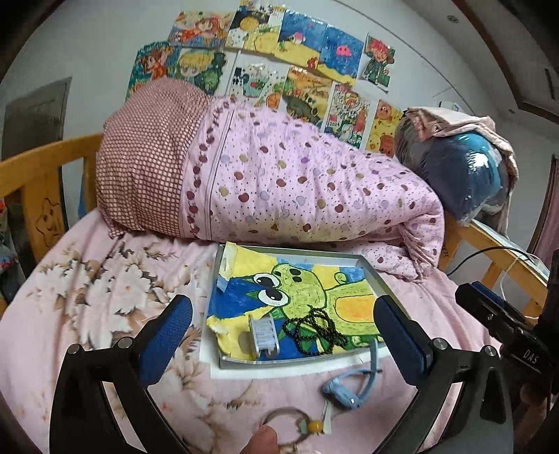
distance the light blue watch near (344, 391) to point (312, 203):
12.9 inches
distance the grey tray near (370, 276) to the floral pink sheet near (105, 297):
21.2 inches
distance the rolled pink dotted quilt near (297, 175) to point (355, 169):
6.1 inches
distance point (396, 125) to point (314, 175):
46.0 inches
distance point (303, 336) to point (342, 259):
9.8 inches
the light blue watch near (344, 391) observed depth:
7.9 inches
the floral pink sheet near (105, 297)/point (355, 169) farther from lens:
point (355, 169)
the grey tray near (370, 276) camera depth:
18.5 inches
